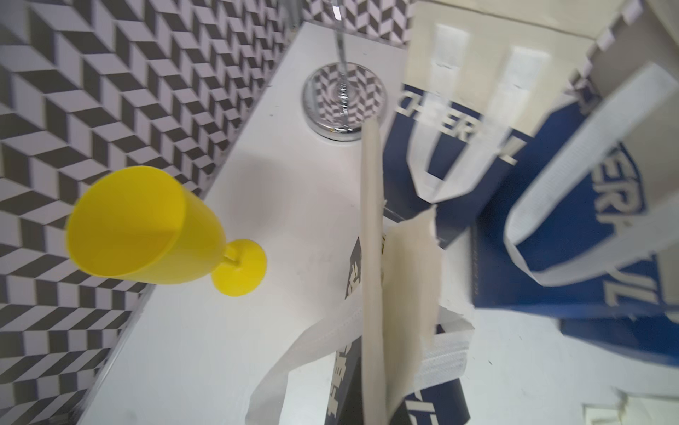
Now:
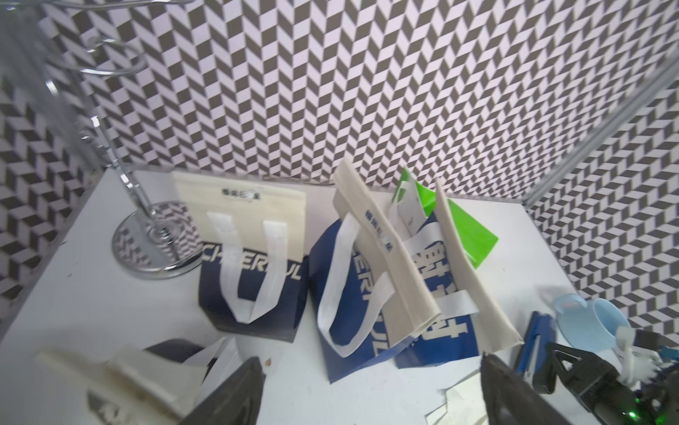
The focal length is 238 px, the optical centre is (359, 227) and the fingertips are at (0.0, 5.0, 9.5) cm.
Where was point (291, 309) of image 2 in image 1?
[475, 204]
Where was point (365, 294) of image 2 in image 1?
[608, 214]
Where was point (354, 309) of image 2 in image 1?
[569, 232]
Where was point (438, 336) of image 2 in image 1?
out of view
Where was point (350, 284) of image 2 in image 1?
[573, 195]
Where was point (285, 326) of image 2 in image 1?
[450, 225]
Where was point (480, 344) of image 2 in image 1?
out of view
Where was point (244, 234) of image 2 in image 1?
[464, 77]
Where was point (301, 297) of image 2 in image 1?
[493, 193]
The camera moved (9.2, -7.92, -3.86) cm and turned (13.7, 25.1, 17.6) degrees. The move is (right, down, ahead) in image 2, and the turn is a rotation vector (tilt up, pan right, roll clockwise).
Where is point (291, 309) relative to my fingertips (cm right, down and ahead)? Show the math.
Same point in image 1: (475, 204)
Lens distortion: small
Without the rotation = (475, 204) rotated by (-13.7, -25.1, -17.6) degrees = (361, 245)
Disparity in x = 361 - 291 = 70 px
Pixels from centre = 361 - 359 = 2 px
Depth = (focal length · move right - pixels from centre · move ahead) / disparity = (238 · 9.2 - 2 · (-3.86)) / 70 = (2189.6 - (-7.72)) / 70 = 2197.32 / 70 = 31.4 cm
Right of the camera ≈ -9.0 cm
Down from the camera ≈ 10.1 cm
Offset = (right, down, depth) - fingertips = (-9.0, 10.1, 31.4) - (0.0, 5.0, 9.5) = (-9.0, 5.1, 21.9) cm
Would closing now pinch that exact spot? no
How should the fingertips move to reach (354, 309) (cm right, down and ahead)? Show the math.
Same point in image 1: (569, 232)
Lens distortion: small
Without the rotation = (569, 232) rotated by (-13.7, -25.1, -17.6) degrees = (432, 246)
Disparity in x = 432 - 354 = 78 px
Pixels from centre = 432 - 359 = 73 px
Depth = (focal length · move right - pixels from centre · move ahead) / disparity = (238 · 9.2 - 73 · (-3.86)) / 78 = (2189.6 - (-281.78)) / 78 = 2471.38 / 78 = 31.7 cm
Right of the camera ≈ -0.7 cm
Down from the camera ≈ 10.2 cm
Offset = (right, down, depth) - fingertips = (-0.7, 10.2, 31.7) - (0.0, 5.0, 9.5) = (-0.7, 5.2, 22.2) cm
Would closing now pinch that exact spot? no
